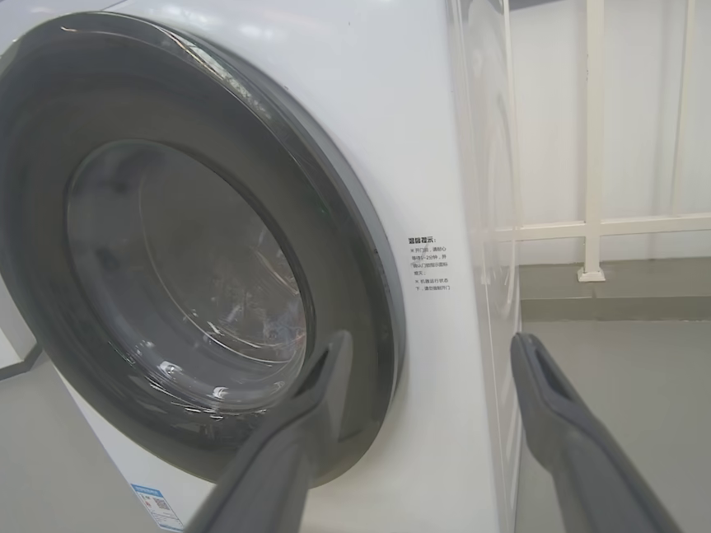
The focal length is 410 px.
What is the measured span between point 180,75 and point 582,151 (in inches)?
37.27

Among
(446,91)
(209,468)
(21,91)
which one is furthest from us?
(209,468)

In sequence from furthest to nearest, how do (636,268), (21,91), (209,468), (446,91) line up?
(636,268) > (209,468) > (21,91) > (446,91)

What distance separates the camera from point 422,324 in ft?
1.089

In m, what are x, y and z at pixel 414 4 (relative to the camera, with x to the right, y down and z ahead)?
(0.037, -0.163, 0.250)

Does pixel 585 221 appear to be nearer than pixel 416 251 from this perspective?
No

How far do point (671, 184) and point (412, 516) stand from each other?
973 mm

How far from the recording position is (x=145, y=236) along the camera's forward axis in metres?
0.520

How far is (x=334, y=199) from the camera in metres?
0.283

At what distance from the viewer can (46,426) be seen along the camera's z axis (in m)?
1.115

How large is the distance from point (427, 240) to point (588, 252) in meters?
0.886

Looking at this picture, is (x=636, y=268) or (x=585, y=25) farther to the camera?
(x=636, y=268)

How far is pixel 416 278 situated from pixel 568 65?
86.2 cm

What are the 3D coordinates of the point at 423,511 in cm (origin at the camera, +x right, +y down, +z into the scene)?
(7.3, 26.6, 42.0)

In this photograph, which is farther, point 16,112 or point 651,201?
point 651,201

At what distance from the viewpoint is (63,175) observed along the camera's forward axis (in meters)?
0.433

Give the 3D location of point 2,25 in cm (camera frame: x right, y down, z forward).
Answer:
(-32.2, -22.1, 40.3)

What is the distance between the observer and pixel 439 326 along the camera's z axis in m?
0.327

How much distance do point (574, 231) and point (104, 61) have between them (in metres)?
1.008

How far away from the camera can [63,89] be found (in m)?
0.355

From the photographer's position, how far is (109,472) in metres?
0.882

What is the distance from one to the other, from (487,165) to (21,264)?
50.3 cm

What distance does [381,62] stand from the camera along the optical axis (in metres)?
0.269
